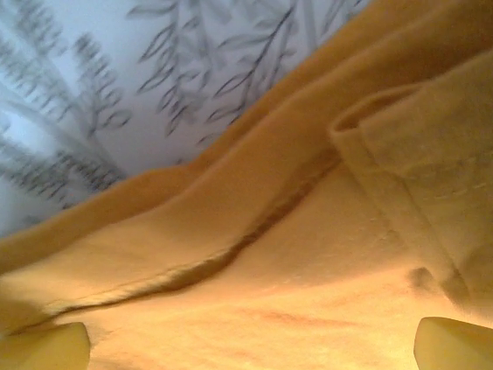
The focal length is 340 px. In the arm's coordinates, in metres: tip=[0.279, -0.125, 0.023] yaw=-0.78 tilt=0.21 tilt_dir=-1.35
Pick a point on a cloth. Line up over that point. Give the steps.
Cloth: pixel (269, 293)
Where the gripper would land: (245, 313)
Offset right in the image ≈ 0.004 m
Offset up in the image ≈ 0.014 m
Image right, in the arm's axes = (cos(yaw), sin(yaw)) = (cos(-0.78), sin(-0.78)) = (0.711, -0.703)
Image up, in the arm's axes = (-sin(yaw), cos(yaw)) = (0.703, 0.711)
Move = offset right × image right + offset up × image up = 0.004 × (0.711, -0.703) + 0.014 × (0.703, 0.711) = (0.013, 0.007) m
Goal = tip + move = (0.279, -0.125) + (0.013, 0.007) = (0.292, -0.118) m
Distance to move = √(0.013² + 0.007²) = 0.015 m
Lined up before the move (within 0.02 m)? 0.015 < 0.02, so yes
